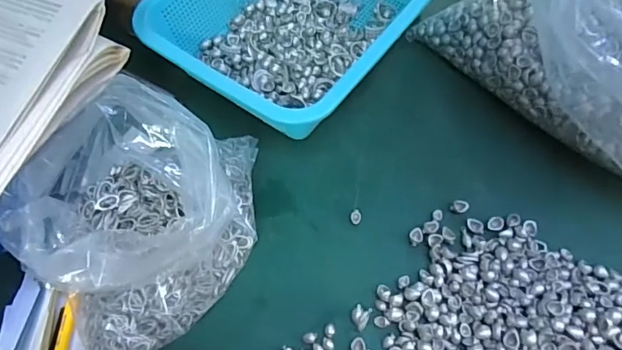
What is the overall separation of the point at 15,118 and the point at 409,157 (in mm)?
288

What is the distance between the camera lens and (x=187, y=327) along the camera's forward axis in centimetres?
33.8

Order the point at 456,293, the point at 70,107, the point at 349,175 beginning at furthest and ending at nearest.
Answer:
the point at 349,175 → the point at 456,293 → the point at 70,107

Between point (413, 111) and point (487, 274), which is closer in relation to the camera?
point (487, 274)

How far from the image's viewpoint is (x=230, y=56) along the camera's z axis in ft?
1.475

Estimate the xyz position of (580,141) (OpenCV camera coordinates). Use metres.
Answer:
(0.206, -0.025, 0.365)

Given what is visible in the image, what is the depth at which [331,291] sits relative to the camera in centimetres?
35.2

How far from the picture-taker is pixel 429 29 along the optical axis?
17.85 inches

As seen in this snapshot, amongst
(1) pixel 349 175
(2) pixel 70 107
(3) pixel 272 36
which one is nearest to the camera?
(2) pixel 70 107

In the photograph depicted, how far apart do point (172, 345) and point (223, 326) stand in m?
0.037

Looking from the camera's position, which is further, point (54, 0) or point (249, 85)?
point (249, 85)

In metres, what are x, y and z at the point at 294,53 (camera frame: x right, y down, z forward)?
(-0.015, -0.113, 0.445)

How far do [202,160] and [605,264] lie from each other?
304 mm

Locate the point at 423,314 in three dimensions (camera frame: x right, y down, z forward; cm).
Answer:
(8.0, 9.9, 33.9)

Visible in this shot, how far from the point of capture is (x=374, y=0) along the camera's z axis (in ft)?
1.594

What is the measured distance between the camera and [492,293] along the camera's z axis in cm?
34.4

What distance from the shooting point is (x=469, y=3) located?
0.431 m

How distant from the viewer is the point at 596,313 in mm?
329

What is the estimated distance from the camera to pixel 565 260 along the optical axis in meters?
0.357

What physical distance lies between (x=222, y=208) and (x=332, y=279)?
0.100 m

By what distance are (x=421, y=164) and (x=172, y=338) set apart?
0.772 ft

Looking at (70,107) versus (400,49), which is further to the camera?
(400,49)

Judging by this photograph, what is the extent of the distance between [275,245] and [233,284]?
0.137ft
